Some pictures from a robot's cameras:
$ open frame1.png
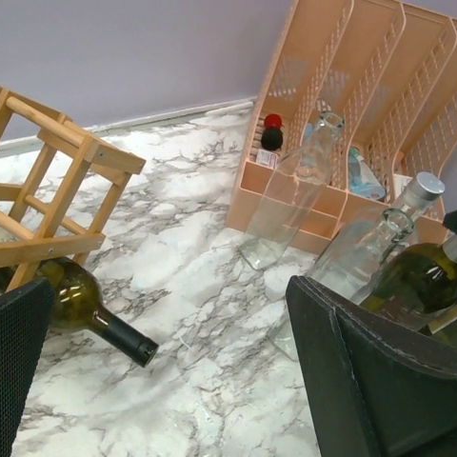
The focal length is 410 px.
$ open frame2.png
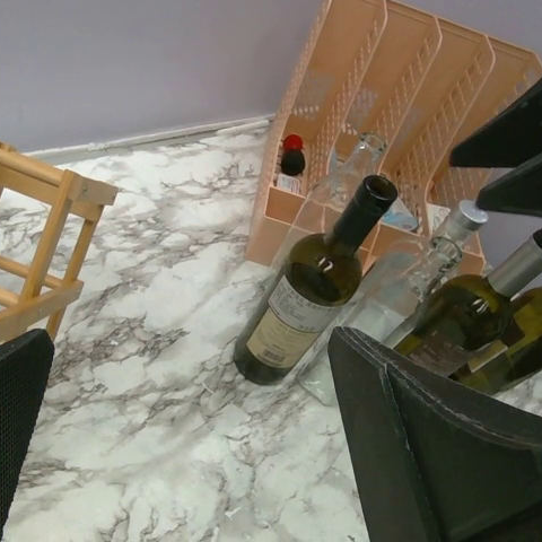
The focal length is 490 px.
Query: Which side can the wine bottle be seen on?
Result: Right
